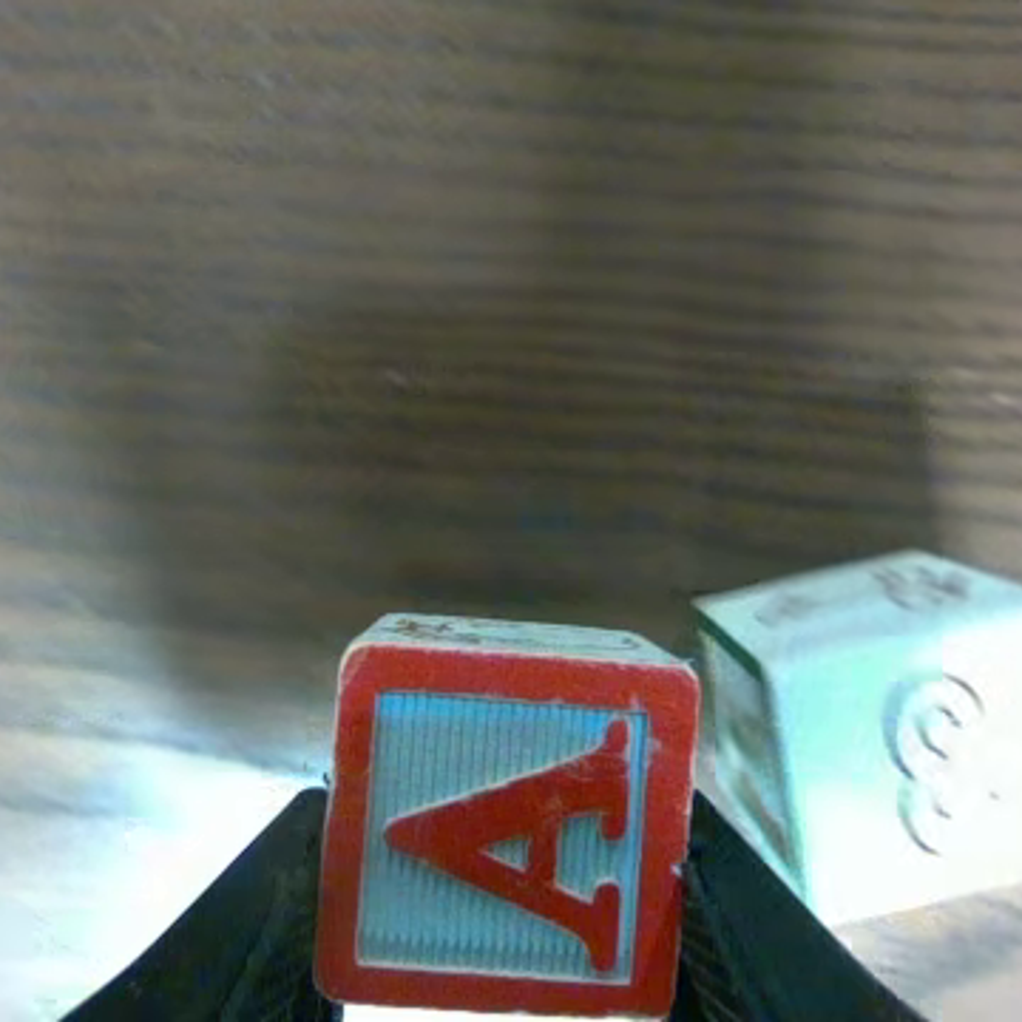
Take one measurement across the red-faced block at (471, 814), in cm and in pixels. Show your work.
True size: about 2.9 cm
Edges: (330, 803), (686, 833)
Size in the image = sqrt((686 - 330)^2 + (833 - 803)^2) = 357 px
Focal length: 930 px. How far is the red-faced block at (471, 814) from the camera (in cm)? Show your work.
Depth = focal length * true size / size in the image = 930 * 2.9 / 357 = 7.6 cm
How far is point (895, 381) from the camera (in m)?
0.118
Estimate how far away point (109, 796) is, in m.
0.122
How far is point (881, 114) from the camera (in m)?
0.114
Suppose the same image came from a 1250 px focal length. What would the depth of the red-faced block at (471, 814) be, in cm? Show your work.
Depth = focal length * true size / size in the image = 1250 * 2.9 / 357 = 10.2 cm
